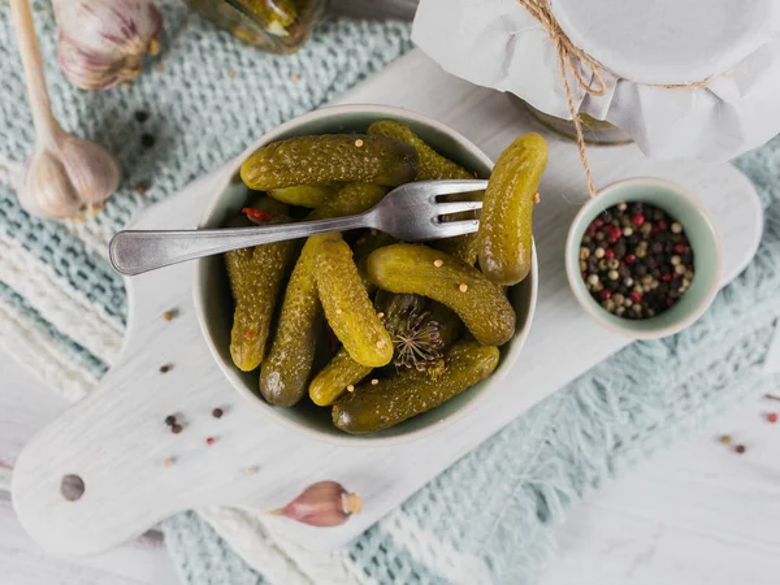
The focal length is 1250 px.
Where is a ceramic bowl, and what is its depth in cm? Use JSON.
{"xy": [222, 300], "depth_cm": 53.0}
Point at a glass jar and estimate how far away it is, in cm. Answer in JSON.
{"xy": [588, 126], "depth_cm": 51.2}
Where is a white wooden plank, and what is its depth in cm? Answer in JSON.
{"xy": [291, 458], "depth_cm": 56.8}
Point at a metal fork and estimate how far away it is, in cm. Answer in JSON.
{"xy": [386, 217], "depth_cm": 51.1}
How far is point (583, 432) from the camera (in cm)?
59.2
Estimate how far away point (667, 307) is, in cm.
56.1
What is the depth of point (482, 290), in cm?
49.5
